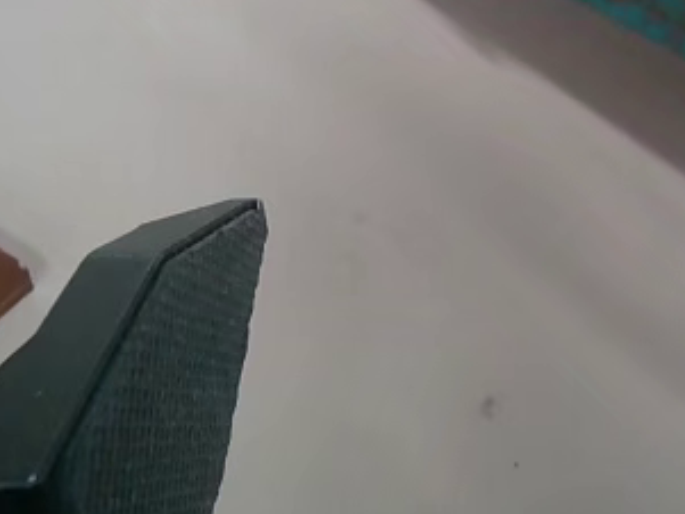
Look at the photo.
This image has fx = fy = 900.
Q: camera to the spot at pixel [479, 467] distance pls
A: Around 17.3 centimeters.
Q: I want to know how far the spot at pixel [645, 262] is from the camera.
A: Depth: 21.0 centimeters.
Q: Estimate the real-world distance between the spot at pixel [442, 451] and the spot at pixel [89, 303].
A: Roughly 11.1 centimeters in a straight line.
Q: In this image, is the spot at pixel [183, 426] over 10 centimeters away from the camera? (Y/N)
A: N
